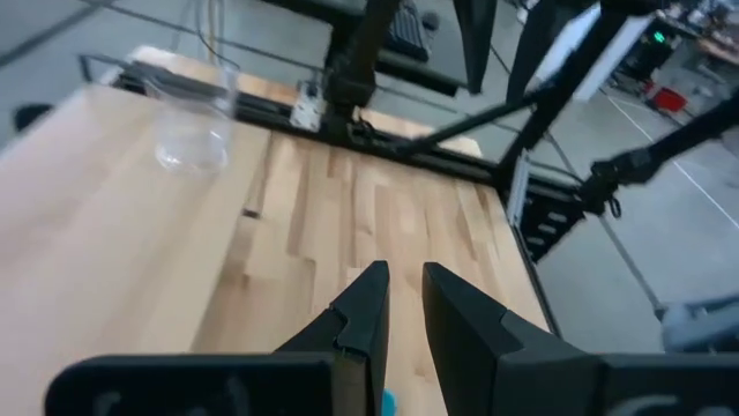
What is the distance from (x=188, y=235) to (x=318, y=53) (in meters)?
2.878

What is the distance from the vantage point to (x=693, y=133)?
2.173ft

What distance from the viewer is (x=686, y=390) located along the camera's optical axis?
36mm

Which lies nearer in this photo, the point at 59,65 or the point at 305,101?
the point at 305,101

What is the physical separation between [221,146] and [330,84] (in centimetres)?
31.3

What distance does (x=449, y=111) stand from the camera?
8.351ft

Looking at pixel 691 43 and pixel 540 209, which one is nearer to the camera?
pixel 540 209

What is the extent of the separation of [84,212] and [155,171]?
70 mm

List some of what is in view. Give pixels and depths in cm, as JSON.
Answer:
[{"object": "light-wood shelf", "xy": [105, 220], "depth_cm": 29.4}]

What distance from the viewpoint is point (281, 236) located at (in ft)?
1.748

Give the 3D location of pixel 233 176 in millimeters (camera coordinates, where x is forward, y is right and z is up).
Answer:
(374, -139, 36)

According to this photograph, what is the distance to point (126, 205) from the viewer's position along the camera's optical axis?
310 mm

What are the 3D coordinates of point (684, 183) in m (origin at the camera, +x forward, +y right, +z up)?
(3.040, 2.561, 0.235)

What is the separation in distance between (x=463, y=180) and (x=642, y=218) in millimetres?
2281

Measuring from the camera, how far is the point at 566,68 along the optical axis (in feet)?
1.967

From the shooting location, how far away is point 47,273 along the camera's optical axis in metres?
0.252

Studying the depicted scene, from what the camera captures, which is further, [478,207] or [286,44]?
[286,44]

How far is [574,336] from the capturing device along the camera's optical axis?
5.296ft
